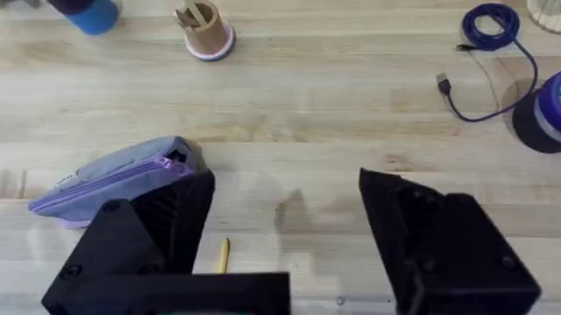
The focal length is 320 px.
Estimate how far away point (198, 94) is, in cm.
52.2
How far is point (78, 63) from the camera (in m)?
0.55
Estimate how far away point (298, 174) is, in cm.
48.3
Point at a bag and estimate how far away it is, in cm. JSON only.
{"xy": [143, 167], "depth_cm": 40.4}
